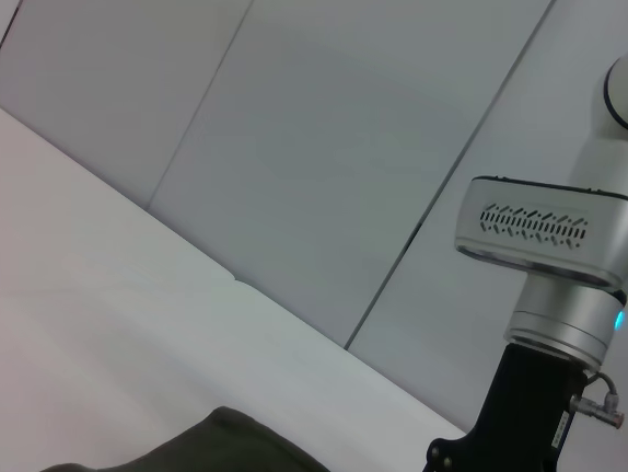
From where this photo was taken, how far away is pixel column 373, row 225, in millimeters? Format: JSON -> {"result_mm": 878}
What's the z-distance of pixel column 264, row 151 from the camera, in millimeters? Format: JSON -> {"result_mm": 933}
Which sits further from the lens, pixel column 71, row 177 or pixel column 109, row 245? Format: JSON -> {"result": "pixel column 71, row 177"}
Distance of pixel column 373, row 225 relative to pixel column 264, row 151, in millimeters? Format: JSON -> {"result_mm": 189}
Check which of pixel column 556, row 442 and pixel column 398, row 48 is farther from the camera. Format: JSON -> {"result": "pixel column 398, row 48"}
